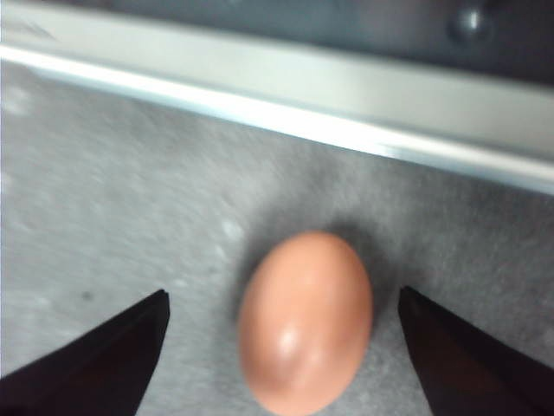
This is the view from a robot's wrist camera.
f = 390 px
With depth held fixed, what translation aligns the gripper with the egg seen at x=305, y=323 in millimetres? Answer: right by 6 / down by 5
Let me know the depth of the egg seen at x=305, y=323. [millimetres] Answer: 120
